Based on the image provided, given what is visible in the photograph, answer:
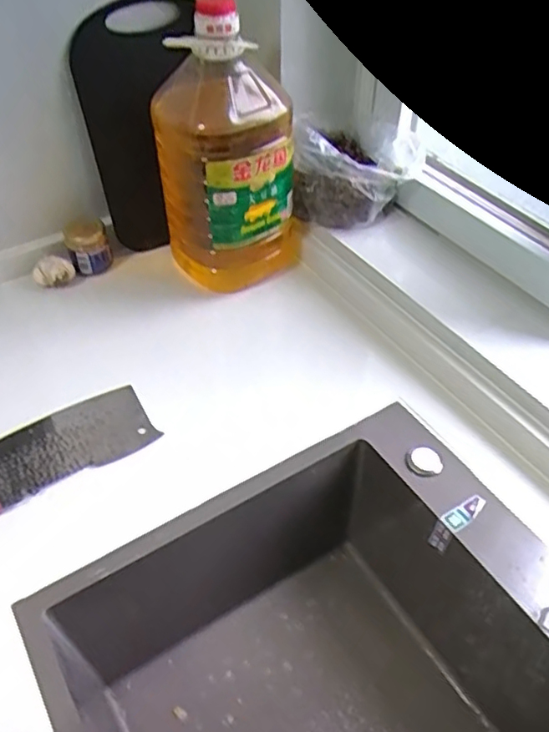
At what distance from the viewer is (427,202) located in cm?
80.6

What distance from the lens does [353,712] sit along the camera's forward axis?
68.4 centimetres

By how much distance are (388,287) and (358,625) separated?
424 millimetres

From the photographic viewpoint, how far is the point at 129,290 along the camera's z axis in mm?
939

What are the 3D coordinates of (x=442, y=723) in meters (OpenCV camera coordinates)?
(0.186, 0.397, 0.690)

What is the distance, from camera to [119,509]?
872 millimetres

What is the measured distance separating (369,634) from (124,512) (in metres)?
0.372

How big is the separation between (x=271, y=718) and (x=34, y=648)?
28.4 cm

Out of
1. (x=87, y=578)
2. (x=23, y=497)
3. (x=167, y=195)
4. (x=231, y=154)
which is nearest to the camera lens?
(x=87, y=578)

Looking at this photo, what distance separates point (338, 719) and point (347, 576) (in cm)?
16.0

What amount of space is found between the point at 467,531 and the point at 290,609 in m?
0.269

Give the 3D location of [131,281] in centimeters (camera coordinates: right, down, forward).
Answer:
(-21.4, -12.6, 92.5)

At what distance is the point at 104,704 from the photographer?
687 millimetres

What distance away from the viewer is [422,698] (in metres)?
0.712

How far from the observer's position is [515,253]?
0.721 metres

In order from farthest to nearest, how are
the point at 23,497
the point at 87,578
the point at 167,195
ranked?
the point at 167,195
the point at 23,497
the point at 87,578

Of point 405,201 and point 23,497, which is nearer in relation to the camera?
point 23,497

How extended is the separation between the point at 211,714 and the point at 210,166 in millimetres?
606

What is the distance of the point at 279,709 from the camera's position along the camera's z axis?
679mm

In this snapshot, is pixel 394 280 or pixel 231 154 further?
pixel 394 280

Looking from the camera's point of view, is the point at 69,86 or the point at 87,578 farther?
the point at 69,86

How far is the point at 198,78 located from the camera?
2.183 ft

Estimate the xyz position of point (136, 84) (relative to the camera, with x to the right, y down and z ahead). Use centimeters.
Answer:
(-17.0, -34.8, 76.1)
